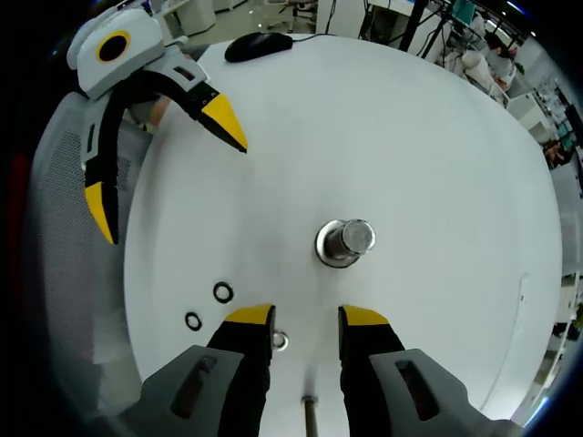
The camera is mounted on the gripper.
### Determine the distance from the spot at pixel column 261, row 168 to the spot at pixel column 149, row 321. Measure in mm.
206

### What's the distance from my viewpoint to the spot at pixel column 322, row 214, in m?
0.164

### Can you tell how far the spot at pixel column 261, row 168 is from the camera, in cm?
17.3

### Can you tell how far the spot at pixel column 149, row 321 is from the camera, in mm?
143

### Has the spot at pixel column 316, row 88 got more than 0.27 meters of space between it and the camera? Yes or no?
no

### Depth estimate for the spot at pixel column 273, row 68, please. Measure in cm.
20.7

